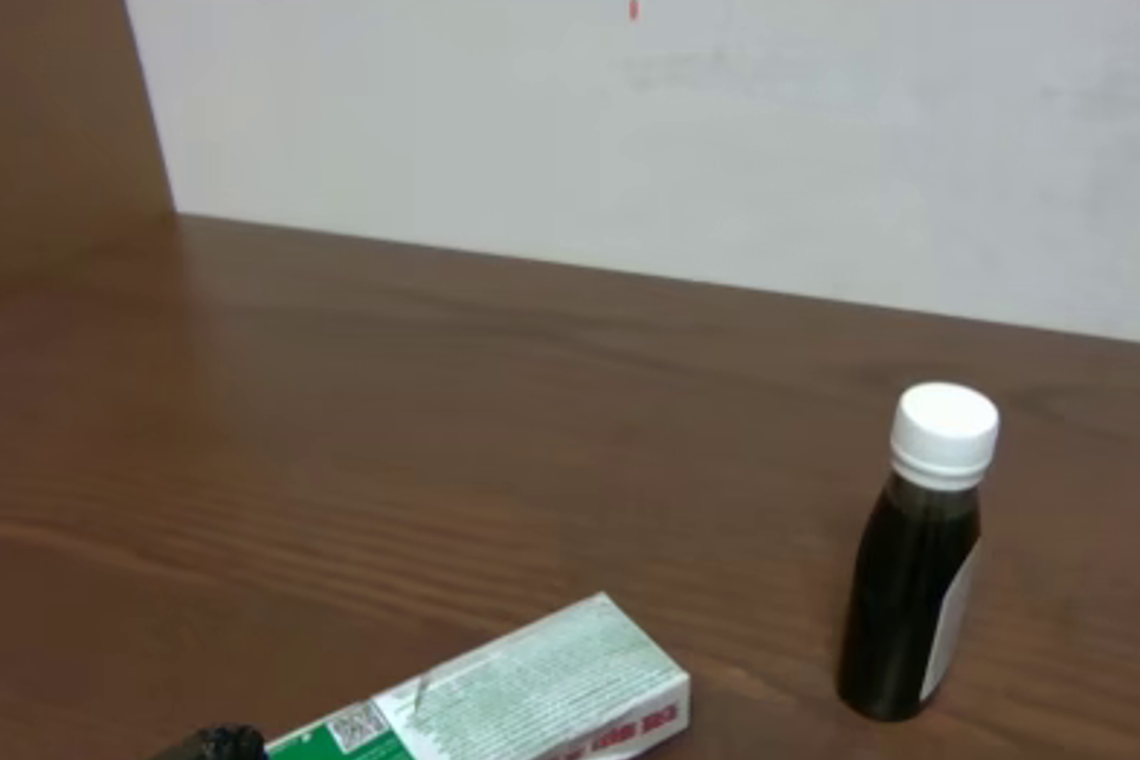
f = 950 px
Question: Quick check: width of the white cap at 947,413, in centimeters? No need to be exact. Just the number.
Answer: 3

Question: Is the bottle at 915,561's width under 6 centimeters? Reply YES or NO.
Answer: YES.

